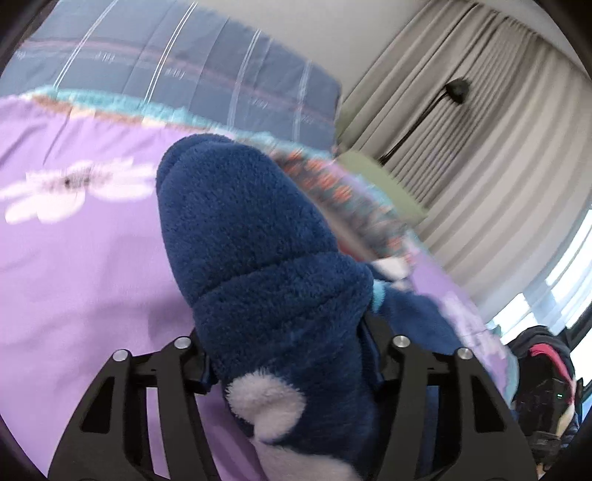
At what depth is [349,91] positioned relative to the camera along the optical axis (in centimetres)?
130.0

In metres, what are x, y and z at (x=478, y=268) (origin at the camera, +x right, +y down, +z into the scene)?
(0.929, 0.138, 0.872)

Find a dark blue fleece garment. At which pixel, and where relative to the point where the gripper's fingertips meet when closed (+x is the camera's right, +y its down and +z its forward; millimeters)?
(252, 229), offset (-13, -38, -57)

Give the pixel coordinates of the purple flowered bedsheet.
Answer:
(74, 259)

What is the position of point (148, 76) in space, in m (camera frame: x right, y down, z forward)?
(-0.429, -0.484, 0.439)

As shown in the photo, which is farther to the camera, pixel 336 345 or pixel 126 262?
pixel 126 262

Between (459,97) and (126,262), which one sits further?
(459,97)

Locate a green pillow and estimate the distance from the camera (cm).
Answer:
(374,174), 106.5 cm

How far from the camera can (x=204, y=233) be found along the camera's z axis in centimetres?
7.4

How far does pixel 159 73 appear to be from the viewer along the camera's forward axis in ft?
1.512

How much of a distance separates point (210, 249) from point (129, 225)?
0.493ft

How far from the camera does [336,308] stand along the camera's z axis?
0.076 metres

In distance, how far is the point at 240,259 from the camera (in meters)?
0.072

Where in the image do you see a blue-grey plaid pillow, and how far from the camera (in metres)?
(167, 67), 0.470 metres

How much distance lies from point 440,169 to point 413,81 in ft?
1.950

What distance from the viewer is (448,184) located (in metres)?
0.968

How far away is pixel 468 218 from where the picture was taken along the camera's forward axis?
920 millimetres

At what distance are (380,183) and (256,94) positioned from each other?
688 mm

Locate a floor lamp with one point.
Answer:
[457, 89]

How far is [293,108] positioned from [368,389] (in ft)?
3.404

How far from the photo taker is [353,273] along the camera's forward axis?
0.278ft

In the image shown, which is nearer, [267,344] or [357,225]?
[267,344]
